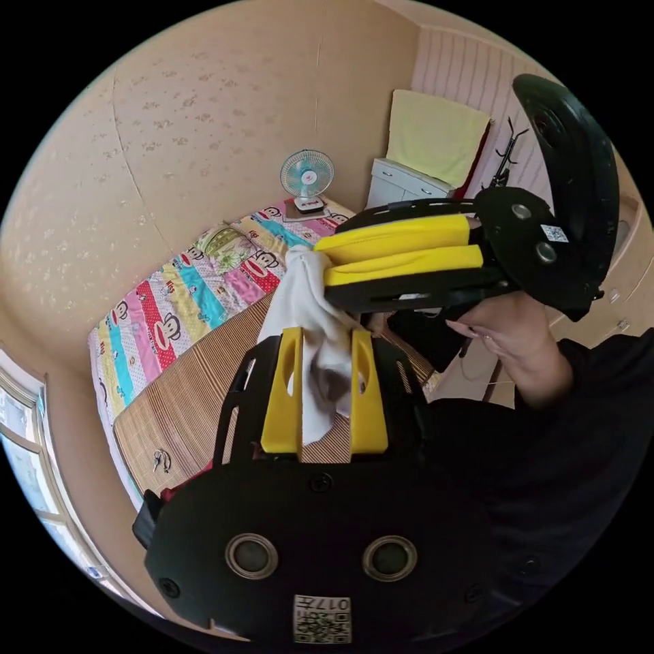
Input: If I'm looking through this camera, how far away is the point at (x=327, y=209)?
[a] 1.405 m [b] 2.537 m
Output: a
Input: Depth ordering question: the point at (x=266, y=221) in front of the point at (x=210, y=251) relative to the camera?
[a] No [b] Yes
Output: a
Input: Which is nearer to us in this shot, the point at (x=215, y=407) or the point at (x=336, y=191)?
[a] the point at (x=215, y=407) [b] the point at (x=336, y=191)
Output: a
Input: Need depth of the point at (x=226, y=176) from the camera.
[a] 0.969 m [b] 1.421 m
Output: a
